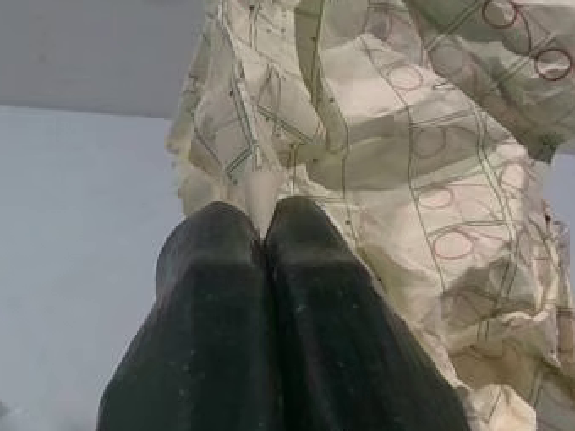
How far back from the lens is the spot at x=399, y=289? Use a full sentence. The range from the camera to the spot at x=399, y=289 is 12.7 cm.
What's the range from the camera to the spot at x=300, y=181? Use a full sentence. In this image, the depth of the spot at x=300, y=181 is roughly 13.2 cm.
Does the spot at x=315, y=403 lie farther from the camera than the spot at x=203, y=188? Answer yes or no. no
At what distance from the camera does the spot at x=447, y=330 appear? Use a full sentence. From the lens, the spot at x=447, y=330 is about 12.9 cm away.
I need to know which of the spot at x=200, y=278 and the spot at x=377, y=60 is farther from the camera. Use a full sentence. As for the spot at x=200, y=278 and the spot at x=377, y=60, the farther away is the spot at x=377, y=60.
